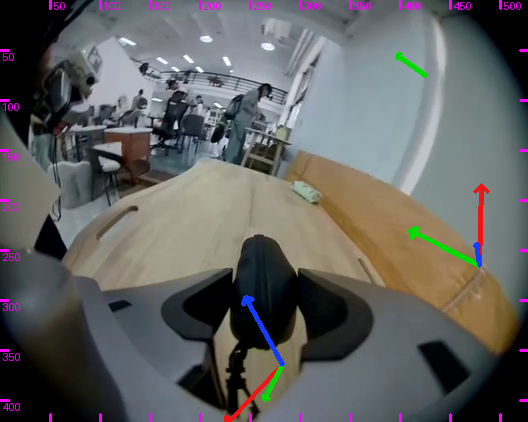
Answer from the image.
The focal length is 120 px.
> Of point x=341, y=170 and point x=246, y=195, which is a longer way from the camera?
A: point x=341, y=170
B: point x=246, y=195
A
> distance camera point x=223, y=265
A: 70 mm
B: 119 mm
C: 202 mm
C
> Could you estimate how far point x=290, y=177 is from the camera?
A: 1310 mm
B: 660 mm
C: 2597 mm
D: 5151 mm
A
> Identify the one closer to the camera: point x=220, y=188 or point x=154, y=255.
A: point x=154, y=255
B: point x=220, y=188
A
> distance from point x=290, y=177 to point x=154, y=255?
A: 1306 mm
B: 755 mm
A
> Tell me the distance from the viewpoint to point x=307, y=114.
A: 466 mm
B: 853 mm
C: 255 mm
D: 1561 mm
D
